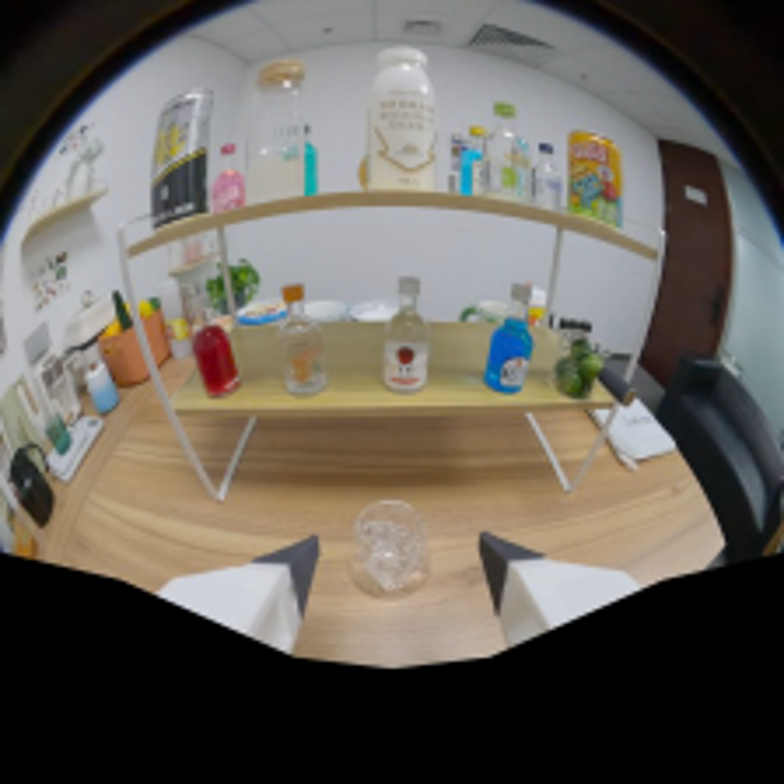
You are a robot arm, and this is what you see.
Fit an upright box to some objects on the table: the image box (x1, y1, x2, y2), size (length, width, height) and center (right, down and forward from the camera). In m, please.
- clear glass cup: [350, 500, 430, 598]; [0.075, 0.073, 0.077]; [0.001, 0.156, 0.265] m

